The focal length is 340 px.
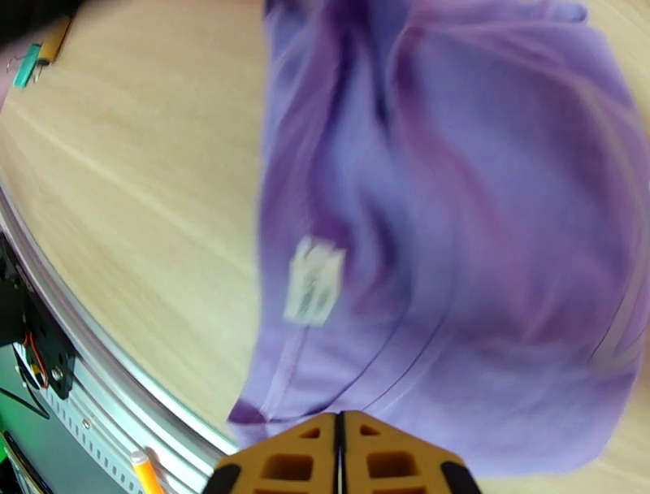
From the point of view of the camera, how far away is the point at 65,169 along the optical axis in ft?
0.627

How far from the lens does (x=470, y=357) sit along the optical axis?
0.417 feet

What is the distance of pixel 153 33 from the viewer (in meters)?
0.168

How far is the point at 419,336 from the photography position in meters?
0.132

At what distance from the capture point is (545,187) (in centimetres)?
10.4

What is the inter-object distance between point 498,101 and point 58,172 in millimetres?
293

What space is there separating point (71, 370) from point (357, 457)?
0.885 feet

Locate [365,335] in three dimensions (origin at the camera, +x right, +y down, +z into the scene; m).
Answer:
(0.013, 0.032, 0.136)

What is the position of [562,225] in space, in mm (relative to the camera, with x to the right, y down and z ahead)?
(84, -11, 104)

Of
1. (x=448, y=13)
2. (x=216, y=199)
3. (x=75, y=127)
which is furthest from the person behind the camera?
(x=75, y=127)

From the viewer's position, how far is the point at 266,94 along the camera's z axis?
0.156 m

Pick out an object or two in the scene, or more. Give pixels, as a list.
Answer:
- shirt [487,244]
- white label [313,281]

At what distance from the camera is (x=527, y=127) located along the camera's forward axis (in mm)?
102

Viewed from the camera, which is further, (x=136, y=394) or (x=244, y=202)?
(x=136, y=394)

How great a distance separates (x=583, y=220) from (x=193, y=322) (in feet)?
0.631

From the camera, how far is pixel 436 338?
130 millimetres

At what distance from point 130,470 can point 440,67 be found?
1.127ft

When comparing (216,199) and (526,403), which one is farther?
(216,199)
